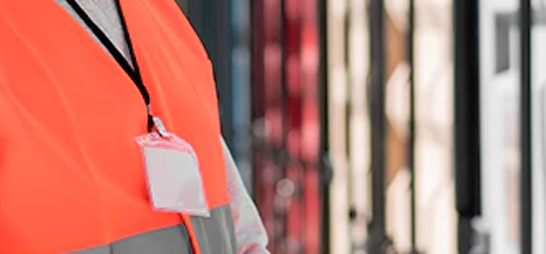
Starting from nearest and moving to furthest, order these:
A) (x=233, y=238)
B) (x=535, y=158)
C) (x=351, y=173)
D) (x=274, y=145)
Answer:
1. (x=233, y=238)
2. (x=535, y=158)
3. (x=351, y=173)
4. (x=274, y=145)

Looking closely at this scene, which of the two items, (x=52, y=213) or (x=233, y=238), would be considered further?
(x=233, y=238)

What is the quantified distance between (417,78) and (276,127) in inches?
72.5

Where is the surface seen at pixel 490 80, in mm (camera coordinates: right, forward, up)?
(407, 2573, 87)

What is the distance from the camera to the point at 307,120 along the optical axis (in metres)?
4.37

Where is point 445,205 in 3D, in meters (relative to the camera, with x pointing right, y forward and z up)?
(0.37, 2.92, -0.16)

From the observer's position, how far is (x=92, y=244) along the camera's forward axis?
126cm

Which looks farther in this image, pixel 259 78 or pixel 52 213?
pixel 259 78

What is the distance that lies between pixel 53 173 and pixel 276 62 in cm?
359

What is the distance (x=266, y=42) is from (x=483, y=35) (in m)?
2.21

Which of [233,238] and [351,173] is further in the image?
[351,173]

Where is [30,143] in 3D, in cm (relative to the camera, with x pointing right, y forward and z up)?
(-21, 120, -1)

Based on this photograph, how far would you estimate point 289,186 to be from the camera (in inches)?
177

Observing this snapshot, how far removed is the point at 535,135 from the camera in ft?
7.51

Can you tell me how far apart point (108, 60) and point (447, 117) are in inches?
63.3

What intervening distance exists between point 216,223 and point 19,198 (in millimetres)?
266

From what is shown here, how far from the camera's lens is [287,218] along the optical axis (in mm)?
4593

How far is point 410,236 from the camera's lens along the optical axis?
2.98m

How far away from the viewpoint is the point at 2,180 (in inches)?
47.1

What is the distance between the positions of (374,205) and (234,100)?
8.58ft

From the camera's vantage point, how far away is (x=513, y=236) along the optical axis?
2443 millimetres

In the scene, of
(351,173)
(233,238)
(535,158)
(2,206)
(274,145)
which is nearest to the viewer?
(2,206)

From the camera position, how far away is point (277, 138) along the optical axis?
4783 millimetres
